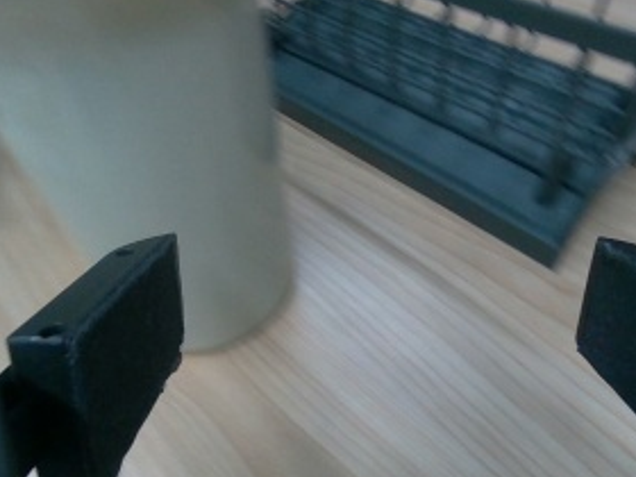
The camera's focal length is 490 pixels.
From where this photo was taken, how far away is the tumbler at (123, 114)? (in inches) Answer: ~4.5 inches
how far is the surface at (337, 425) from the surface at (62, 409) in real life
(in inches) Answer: ~5.0 inches
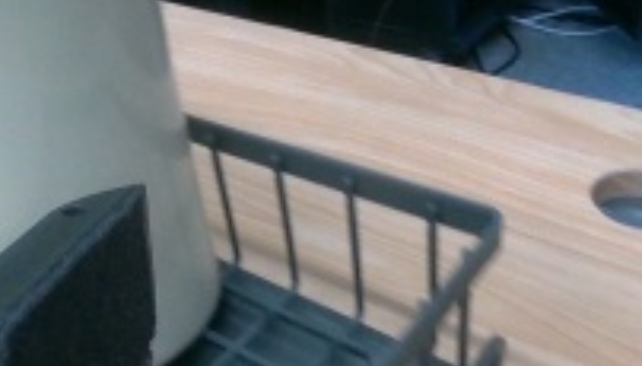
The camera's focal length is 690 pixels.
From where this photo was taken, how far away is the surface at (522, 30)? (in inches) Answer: ~75.7 inches
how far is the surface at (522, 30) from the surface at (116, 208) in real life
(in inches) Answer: ~77.9 inches
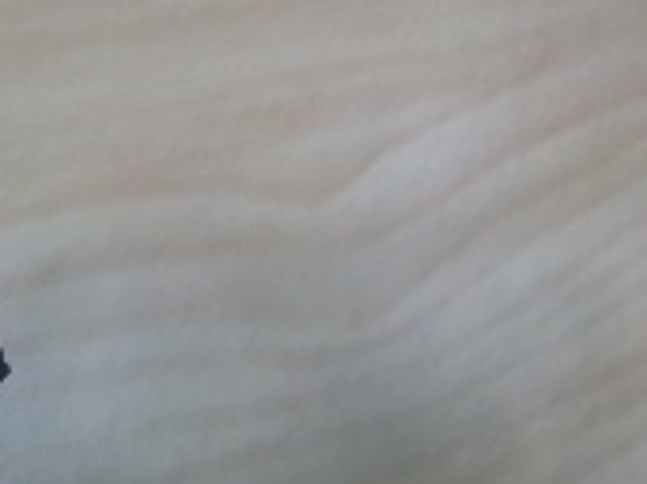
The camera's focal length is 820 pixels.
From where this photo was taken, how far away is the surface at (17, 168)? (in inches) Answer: ~5.6 inches
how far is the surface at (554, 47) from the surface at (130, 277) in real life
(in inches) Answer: ~4.2 inches
